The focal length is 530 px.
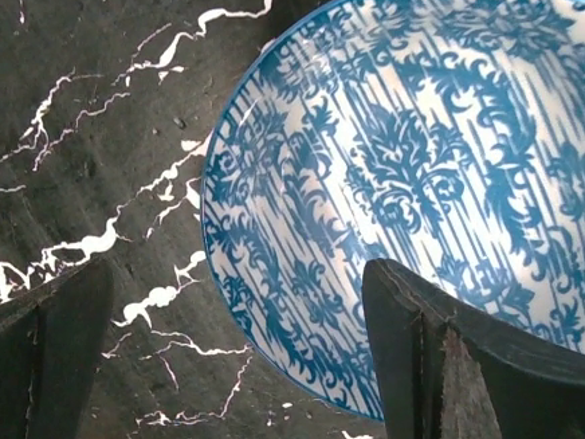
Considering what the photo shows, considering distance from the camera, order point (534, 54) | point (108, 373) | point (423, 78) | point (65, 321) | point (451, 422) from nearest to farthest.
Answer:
point (451, 422)
point (65, 321)
point (534, 54)
point (423, 78)
point (108, 373)

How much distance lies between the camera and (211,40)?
0.178 meters

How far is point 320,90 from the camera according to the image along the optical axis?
0.153 m

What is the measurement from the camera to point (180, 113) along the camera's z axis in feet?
0.619

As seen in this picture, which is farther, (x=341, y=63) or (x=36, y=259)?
(x=36, y=259)

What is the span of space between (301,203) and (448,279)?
0.055 m

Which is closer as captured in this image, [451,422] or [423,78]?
[451,422]

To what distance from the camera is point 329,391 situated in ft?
0.500

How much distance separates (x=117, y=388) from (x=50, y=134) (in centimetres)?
11.8

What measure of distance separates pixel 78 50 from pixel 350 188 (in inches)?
4.33

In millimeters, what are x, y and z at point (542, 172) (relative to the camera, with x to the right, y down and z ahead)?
(74, -14, 159)

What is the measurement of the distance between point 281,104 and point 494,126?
0.215 ft

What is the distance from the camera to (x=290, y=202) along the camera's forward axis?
17.0cm

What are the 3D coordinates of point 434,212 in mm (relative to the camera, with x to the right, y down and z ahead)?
(46, -2, 176)

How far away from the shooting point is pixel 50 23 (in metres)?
0.184

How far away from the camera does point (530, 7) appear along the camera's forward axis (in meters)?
0.114

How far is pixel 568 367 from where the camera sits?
0.072 metres

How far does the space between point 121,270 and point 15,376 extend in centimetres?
13.2

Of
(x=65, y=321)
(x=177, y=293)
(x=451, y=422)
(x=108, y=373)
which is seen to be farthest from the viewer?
(x=108, y=373)

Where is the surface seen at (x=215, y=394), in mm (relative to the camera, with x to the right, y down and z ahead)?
(-34, 76, 231)

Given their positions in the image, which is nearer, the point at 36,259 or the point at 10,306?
the point at 10,306

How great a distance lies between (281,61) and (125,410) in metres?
0.189

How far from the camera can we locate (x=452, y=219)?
175 millimetres
